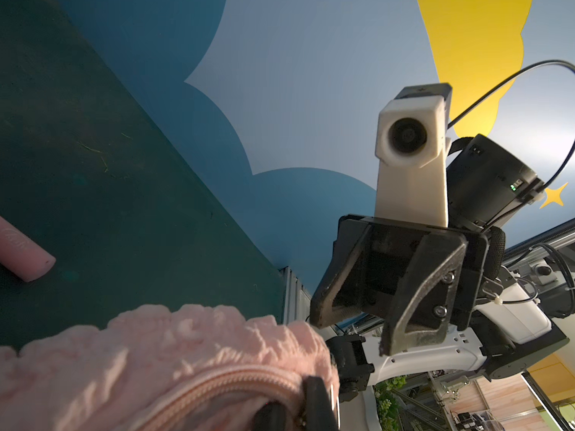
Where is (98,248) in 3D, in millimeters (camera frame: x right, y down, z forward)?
(-201, 34, 283)

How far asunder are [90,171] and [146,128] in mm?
164

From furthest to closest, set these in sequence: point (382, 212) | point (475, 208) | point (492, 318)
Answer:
point (492, 318)
point (475, 208)
point (382, 212)

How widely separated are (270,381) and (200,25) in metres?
0.565

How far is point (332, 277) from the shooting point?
0.158 metres

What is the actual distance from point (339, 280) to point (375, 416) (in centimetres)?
67.6

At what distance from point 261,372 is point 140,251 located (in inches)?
11.82

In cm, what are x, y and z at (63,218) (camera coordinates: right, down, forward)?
(-22.3, 0.4, 26.9)

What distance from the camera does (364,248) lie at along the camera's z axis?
0.177m

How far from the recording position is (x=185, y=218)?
0.428 metres

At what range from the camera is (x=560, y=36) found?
0.451 metres

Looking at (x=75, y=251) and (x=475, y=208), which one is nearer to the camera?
(x=475, y=208)

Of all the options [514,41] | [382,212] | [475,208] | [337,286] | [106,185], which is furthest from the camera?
[514,41]

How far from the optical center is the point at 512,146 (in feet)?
1.732

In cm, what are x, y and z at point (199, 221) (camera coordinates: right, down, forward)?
(-15.3, 1.2, 45.8)

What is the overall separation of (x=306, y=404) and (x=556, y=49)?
692 mm

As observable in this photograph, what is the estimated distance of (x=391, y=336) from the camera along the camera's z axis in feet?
0.433

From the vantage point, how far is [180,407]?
6.8cm

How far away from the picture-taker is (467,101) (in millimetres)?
503

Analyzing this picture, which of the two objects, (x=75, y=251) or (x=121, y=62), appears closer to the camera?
(x=75, y=251)

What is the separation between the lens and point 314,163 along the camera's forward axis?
1.893 ft

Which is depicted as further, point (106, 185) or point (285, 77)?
point (285, 77)

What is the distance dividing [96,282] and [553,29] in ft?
2.515
